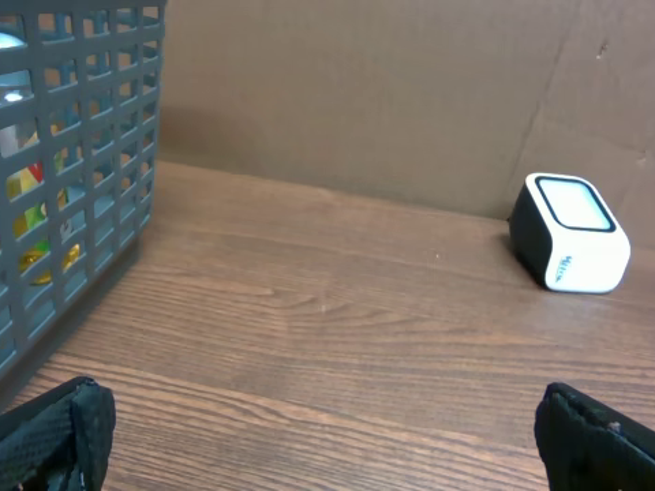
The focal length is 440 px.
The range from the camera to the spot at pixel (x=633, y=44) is 50.2 centimetres.
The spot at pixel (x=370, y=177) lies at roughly 62.6 centimetres from the camera.
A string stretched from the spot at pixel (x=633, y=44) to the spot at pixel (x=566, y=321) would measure 32.9 centimetres.
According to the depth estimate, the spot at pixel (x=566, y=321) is 42.9 centimetres from the camera.
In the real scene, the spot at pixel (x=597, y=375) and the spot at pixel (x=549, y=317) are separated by 7.5 centimetres, point to point.
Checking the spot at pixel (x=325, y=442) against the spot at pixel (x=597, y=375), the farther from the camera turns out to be the spot at pixel (x=597, y=375).
